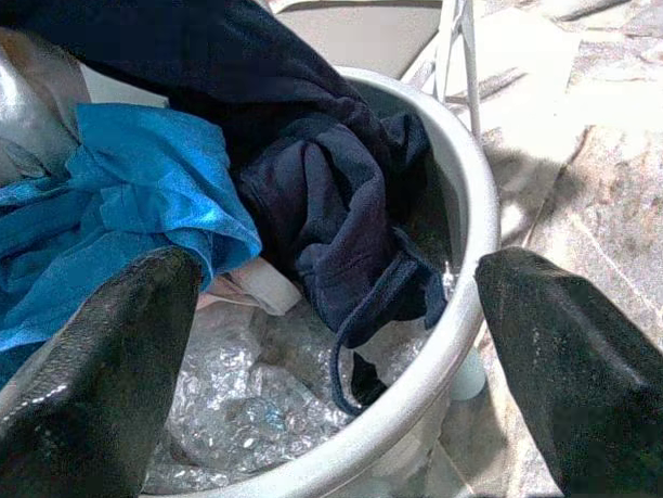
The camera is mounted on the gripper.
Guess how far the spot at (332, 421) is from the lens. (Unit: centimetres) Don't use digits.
Twenty-one centimetres

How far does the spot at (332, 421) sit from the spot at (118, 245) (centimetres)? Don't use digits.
Thirteen centimetres

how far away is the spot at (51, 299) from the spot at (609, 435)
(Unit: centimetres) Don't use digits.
Twenty centimetres

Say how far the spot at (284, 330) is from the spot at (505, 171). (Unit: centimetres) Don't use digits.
Eighty-five centimetres

